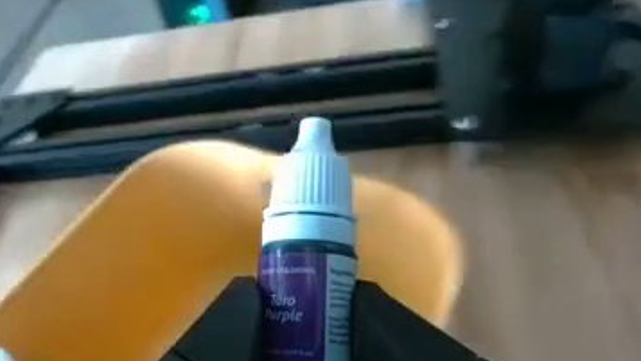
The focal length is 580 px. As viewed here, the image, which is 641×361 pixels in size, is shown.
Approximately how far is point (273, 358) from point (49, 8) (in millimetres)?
3092

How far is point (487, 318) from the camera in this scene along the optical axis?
0.250 meters

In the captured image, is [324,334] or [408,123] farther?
[408,123]

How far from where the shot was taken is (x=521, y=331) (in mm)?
243

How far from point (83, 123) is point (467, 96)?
25.5cm

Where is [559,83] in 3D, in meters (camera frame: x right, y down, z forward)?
(0.125, -0.051, 0.322)

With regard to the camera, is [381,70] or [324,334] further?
[381,70]

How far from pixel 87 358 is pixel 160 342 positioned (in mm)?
36

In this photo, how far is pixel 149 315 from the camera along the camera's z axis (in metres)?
0.265

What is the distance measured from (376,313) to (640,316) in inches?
7.59

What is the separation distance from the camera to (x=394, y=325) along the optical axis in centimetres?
8.6

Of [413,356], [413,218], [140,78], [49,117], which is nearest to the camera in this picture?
[413,356]

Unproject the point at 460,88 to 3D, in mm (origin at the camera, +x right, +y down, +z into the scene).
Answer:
(74, -49, 325)

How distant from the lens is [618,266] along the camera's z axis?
25.9 cm

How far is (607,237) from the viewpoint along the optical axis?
271 millimetres

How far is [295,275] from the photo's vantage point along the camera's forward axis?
9.8cm

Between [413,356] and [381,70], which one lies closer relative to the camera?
[413,356]

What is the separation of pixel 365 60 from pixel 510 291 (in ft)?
0.605

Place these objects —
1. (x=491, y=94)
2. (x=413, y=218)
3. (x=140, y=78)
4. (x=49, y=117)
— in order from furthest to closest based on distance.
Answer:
(x=140, y=78), (x=49, y=117), (x=491, y=94), (x=413, y=218)

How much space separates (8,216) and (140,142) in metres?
0.095

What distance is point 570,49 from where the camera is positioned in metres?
0.312

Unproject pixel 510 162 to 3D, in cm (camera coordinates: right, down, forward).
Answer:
(9.8, -0.9, 31.4)

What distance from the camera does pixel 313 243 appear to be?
3.94 inches
